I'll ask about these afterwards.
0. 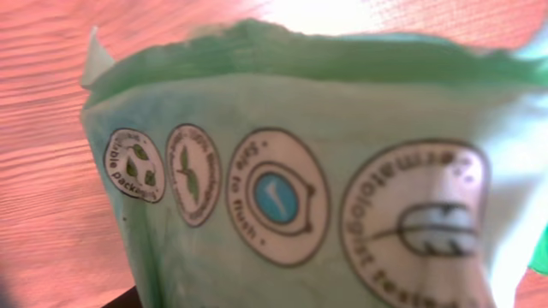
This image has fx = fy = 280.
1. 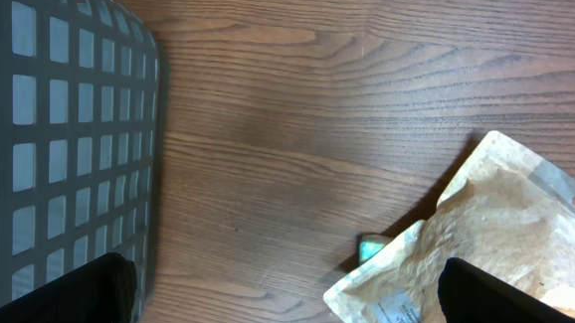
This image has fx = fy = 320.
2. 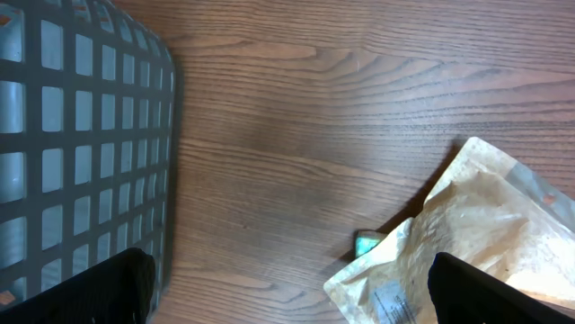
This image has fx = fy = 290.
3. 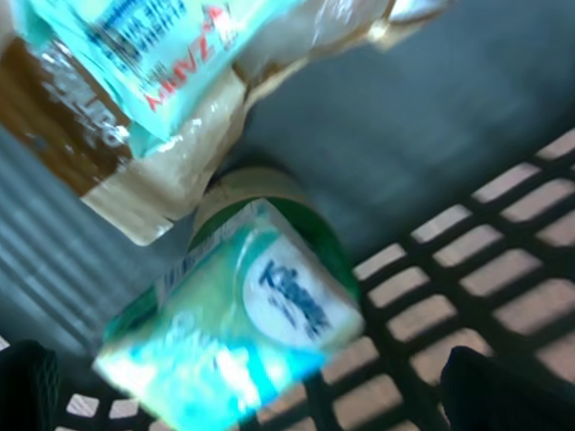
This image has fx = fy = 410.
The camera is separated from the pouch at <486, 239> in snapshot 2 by 0.220 m.
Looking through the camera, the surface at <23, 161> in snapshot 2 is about 0.154 m away.
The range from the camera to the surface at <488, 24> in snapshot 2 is 0.287 m.
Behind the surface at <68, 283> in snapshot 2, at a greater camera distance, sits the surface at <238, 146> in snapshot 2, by 0.280 m.
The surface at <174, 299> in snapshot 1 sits 0.386 m from the camera.
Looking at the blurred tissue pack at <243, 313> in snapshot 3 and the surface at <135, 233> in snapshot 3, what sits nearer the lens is the blurred tissue pack at <243, 313> in snapshot 3.
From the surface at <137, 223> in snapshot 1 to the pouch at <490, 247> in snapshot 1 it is 0.301 m.
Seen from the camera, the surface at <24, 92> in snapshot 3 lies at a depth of 0.170 m.
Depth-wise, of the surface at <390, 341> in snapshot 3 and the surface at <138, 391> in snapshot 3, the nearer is the surface at <138, 391> in snapshot 3.
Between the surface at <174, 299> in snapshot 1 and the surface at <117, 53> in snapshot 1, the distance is 0.288 m.
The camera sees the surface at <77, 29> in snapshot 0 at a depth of 0.220 m.
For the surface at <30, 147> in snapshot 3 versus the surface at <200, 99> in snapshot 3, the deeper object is the surface at <30, 147> in snapshot 3.
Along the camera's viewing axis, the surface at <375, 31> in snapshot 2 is 0.306 m out.
